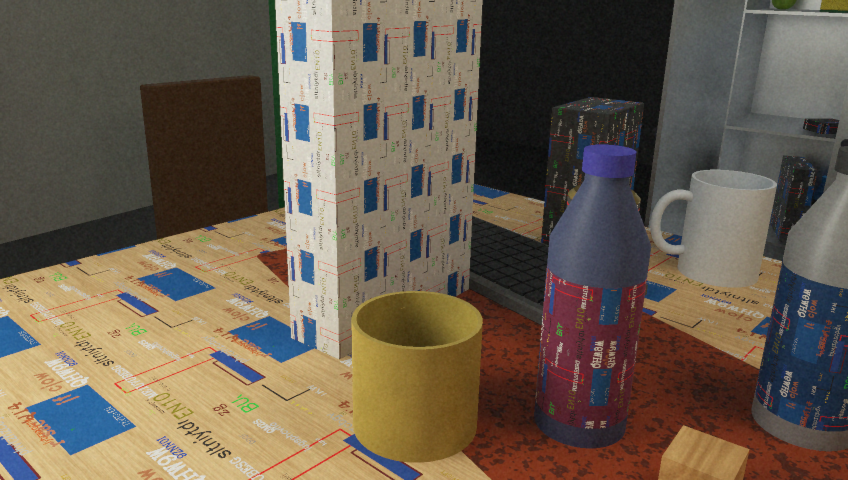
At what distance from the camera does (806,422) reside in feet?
1.481

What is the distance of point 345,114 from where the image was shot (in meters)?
0.493

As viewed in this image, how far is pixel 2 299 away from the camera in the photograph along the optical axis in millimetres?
640

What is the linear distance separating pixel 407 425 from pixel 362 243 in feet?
0.533

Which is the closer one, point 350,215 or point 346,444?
point 346,444

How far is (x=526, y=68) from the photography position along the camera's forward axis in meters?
4.378

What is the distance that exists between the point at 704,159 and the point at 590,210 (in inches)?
65.52

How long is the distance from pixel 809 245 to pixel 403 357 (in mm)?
254

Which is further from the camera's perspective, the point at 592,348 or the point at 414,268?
the point at 414,268

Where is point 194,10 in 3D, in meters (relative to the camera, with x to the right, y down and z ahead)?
(-1.011, -1.011, 3.111)

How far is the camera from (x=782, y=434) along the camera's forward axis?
0.463 meters

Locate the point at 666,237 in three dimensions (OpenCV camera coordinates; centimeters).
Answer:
(28.8, -0.3, 84.0)

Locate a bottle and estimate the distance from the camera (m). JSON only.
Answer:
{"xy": [593, 306], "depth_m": 0.418}

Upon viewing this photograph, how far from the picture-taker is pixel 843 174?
0.422 metres

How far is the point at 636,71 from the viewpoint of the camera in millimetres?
3983

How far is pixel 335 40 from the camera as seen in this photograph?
0.470 m

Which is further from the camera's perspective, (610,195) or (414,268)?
(414,268)
